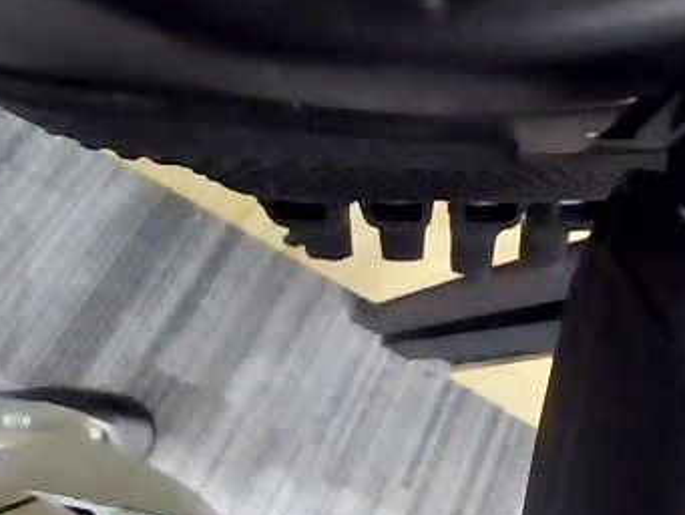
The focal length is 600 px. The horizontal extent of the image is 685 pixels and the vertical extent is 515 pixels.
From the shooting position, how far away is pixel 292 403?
0.642 m

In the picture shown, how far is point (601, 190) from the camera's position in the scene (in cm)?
7.1

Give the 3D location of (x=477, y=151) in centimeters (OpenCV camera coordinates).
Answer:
(1.4, -1.1, 6.3)

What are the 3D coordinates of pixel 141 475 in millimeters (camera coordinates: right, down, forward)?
(-62, 68, 195)

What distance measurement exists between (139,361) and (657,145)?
598 millimetres

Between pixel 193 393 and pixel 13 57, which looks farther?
pixel 193 393

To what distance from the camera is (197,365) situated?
2.025 feet

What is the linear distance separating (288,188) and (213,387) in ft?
1.862

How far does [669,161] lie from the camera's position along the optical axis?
2.26 inches

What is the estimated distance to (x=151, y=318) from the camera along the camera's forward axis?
61.1 cm

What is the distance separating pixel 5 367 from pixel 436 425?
0.430 meters

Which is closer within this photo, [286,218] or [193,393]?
[286,218]

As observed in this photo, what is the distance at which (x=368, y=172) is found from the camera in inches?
2.84

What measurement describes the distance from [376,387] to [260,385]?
13.0cm

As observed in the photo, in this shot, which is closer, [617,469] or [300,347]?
[617,469]

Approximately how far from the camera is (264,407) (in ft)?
2.072

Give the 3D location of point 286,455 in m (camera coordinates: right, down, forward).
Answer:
(-0.058, 0.208, 0.632)

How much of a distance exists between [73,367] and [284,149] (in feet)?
1.911

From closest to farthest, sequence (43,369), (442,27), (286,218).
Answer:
(442,27) < (286,218) < (43,369)

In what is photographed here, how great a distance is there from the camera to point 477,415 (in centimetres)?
70.8

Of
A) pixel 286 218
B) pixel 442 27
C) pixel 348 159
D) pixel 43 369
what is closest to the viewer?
pixel 442 27

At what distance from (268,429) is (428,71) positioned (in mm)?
618

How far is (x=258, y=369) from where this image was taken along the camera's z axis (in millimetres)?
636
